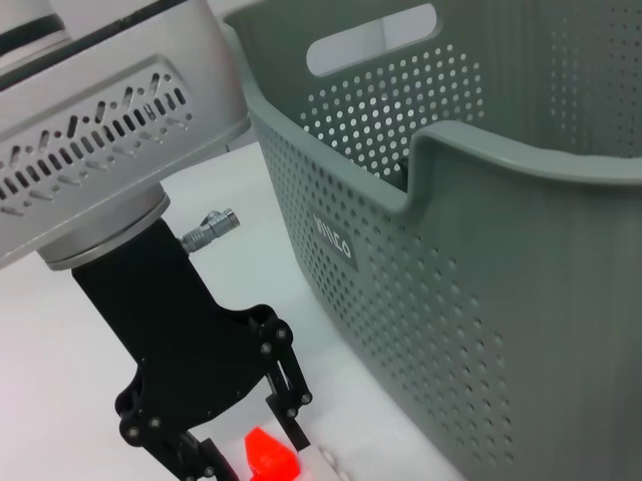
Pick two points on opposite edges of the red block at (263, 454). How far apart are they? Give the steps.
True size ≈ 2.6 cm
Edge pixels: (247, 454), (294, 454)
Size in pixels = 294 - 247 = 47 px
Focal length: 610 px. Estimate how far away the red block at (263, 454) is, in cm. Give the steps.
Distance = focal length × true size / size in pixels = 610 × 2.6 / 47 = 33.7 cm
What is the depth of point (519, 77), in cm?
49.3
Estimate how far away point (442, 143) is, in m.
0.167
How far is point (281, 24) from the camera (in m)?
0.421
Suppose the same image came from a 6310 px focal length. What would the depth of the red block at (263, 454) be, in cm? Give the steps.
Distance = focal length × true size / size in pixels = 6310 × 2.6 / 47 = 349.1 cm
